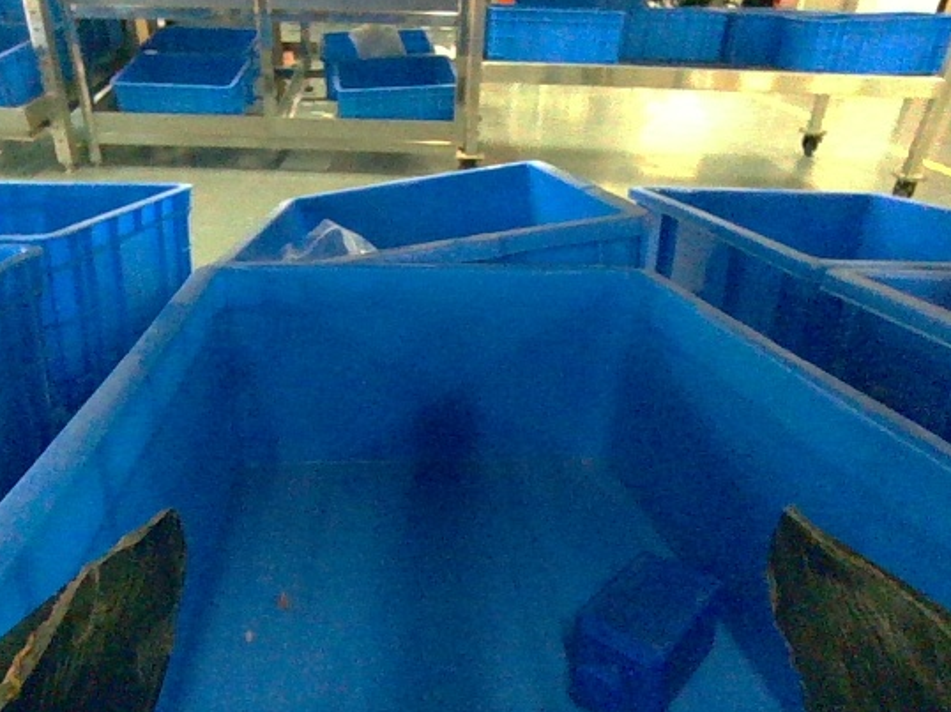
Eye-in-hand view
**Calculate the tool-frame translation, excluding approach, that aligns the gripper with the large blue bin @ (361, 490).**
Shift 4.6 cm left and 26.5 cm down.

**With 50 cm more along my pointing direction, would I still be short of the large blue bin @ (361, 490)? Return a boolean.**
false

